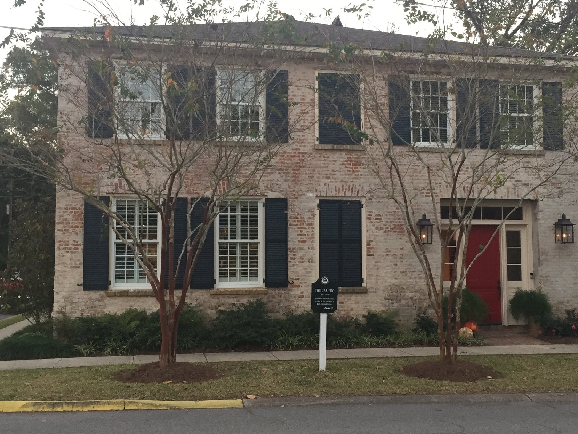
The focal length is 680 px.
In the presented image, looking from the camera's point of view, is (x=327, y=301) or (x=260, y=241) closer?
(x=327, y=301)

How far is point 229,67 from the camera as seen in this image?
10.3m

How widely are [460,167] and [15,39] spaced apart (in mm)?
6933

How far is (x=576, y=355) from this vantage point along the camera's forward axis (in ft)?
38.4

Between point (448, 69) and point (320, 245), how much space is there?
4187 mm

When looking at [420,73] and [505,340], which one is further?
[505,340]

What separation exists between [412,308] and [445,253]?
4.56 ft

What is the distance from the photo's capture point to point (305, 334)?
12792 millimetres

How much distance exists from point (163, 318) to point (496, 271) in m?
7.78

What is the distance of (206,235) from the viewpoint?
468 inches

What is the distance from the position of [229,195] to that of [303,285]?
12.1 feet

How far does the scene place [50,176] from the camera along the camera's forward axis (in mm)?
10139

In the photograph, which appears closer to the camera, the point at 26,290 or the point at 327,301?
the point at 327,301

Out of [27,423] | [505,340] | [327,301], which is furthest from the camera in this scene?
[505,340]

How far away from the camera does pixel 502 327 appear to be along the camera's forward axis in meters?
14.2

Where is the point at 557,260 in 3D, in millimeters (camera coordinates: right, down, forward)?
(5661, 916, 14165)

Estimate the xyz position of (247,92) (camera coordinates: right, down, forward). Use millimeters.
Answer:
(-594, -1790, 9739)

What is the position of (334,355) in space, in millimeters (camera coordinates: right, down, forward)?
(770, 2365, 11584)

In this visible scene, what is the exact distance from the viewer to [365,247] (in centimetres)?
1362

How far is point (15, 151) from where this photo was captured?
10909 mm

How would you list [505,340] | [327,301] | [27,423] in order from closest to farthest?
[27,423], [327,301], [505,340]

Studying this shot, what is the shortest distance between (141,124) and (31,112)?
7540mm

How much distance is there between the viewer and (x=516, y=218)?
14.4 meters
